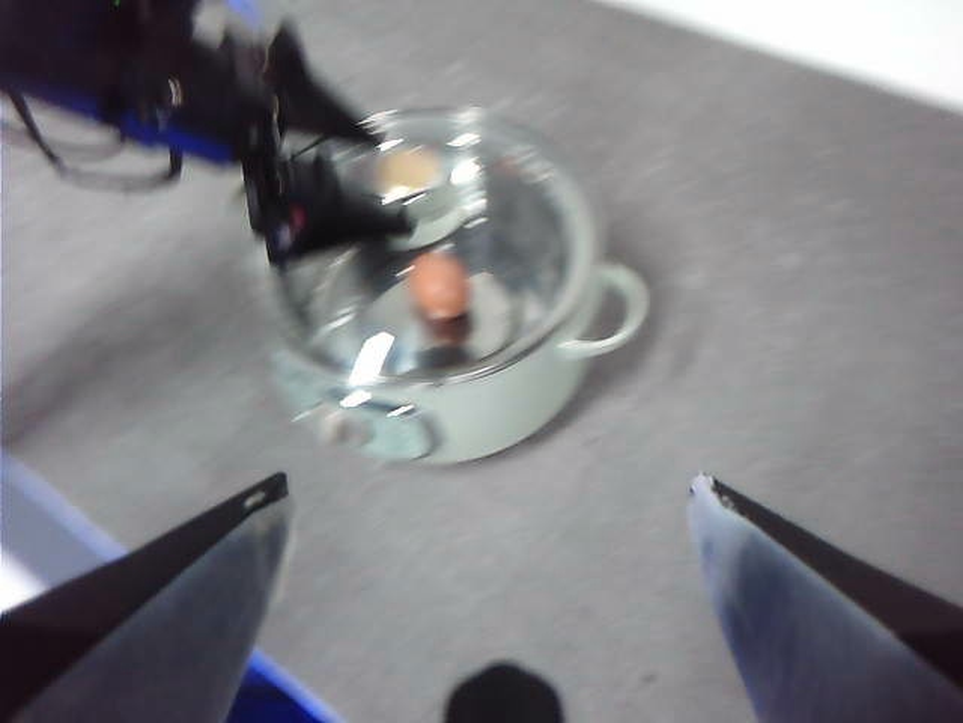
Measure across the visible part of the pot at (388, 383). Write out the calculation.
Physical size ≈ 25.3 cm
Opposite edges: (306, 422), (563, 164)
Size in the image = √((563 - 306)² + (422 - 164)²) = 364 px
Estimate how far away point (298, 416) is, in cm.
54.1
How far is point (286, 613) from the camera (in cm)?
46.3
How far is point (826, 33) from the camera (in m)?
0.72
